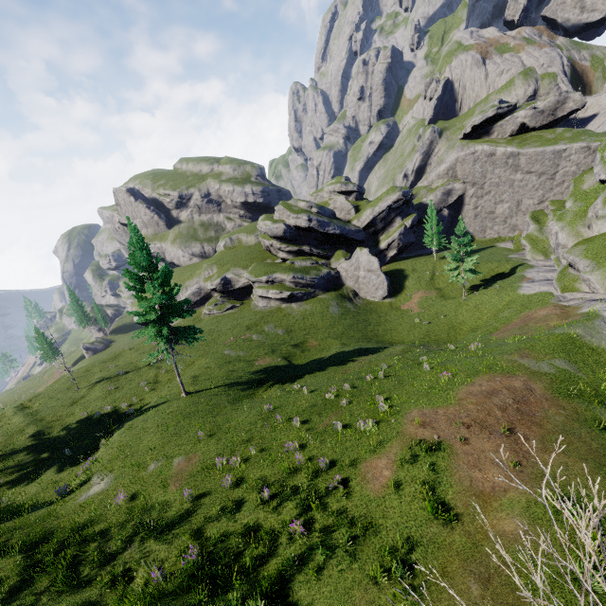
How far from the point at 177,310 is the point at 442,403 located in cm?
2124

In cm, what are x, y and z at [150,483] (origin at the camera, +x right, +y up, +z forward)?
(-863, -1019, 1711)

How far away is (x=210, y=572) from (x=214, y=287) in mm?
45167

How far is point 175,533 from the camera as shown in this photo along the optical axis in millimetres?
13898

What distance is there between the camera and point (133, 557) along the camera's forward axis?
43.9ft

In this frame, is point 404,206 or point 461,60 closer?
point 404,206

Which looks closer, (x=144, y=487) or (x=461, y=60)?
(x=144, y=487)

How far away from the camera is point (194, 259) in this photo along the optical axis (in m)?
66.8

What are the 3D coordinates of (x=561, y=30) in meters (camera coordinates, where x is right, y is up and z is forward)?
(60.68, 63.79, 71.00)

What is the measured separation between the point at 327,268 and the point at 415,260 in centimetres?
1644

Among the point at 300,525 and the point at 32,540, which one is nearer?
the point at 300,525

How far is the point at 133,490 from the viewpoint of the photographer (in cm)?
1689

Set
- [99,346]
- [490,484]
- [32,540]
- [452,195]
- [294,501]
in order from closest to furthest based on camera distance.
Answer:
[490,484]
[294,501]
[32,540]
[452,195]
[99,346]

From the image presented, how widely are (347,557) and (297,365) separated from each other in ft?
69.7

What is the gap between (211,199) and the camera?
71625 mm

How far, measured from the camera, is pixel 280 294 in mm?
47344

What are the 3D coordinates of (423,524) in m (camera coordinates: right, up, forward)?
(4.62, -8.45, 11.59)

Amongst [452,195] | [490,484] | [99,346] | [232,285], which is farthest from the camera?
[99,346]

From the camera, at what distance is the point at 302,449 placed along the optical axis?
1702cm

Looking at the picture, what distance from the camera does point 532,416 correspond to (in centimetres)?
1472

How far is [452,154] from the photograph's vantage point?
2416 inches

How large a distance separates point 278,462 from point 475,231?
2465 inches

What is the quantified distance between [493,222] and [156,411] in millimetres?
64241
